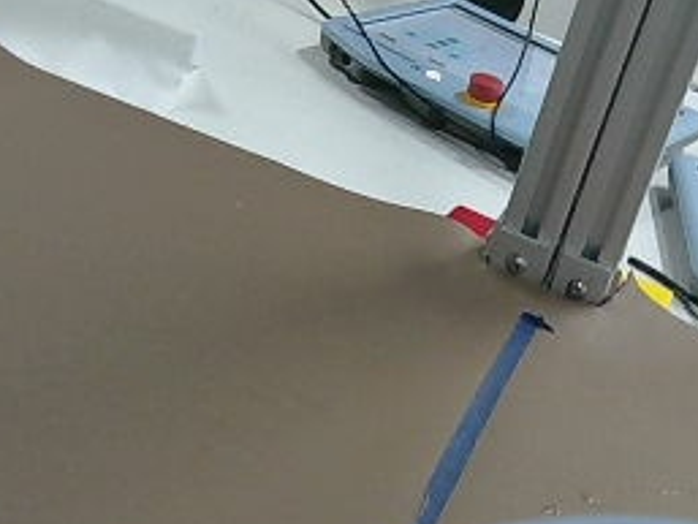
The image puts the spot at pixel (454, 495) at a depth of 48 cm.
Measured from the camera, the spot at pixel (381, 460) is 49 cm away.
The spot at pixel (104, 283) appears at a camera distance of 55 cm.
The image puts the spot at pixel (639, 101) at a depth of 56 cm.
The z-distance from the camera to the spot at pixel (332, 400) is 51 cm.
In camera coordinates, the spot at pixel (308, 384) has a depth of 52 cm.
